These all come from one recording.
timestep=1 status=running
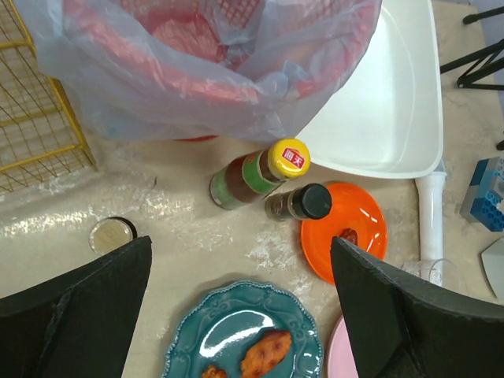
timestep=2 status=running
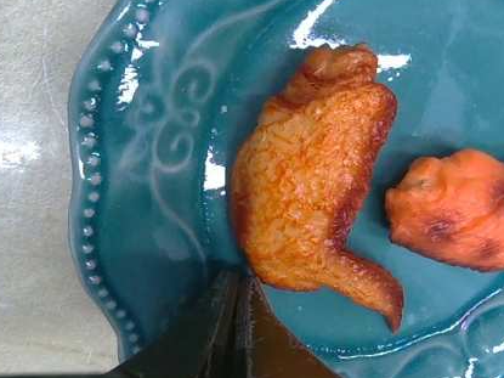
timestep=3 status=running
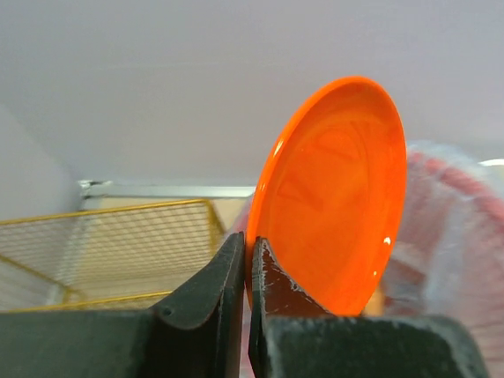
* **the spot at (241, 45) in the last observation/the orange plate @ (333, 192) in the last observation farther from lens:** The spot at (241, 45) in the last observation.
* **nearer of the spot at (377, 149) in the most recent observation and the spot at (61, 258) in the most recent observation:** The spot at (377, 149) in the most recent observation.
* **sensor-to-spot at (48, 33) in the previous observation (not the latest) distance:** 128 millimeters.
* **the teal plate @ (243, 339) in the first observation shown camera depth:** 384 millimeters.
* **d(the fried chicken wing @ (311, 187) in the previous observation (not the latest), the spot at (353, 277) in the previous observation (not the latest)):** 38 millimeters.
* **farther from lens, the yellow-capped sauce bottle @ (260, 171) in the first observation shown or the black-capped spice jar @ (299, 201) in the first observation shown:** The black-capped spice jar.
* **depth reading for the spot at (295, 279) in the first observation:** 431 millimeters.
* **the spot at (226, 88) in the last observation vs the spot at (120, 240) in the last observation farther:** The spot at (120, 240) in the last observation.
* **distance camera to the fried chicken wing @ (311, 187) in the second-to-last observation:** 129 millimeters.
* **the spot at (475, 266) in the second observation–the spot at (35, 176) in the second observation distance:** 144 millimeters.
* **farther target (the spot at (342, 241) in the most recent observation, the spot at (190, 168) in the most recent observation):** The spot at (190, 168) in the most recent observation.
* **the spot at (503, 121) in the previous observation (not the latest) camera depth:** 160 millimeters.
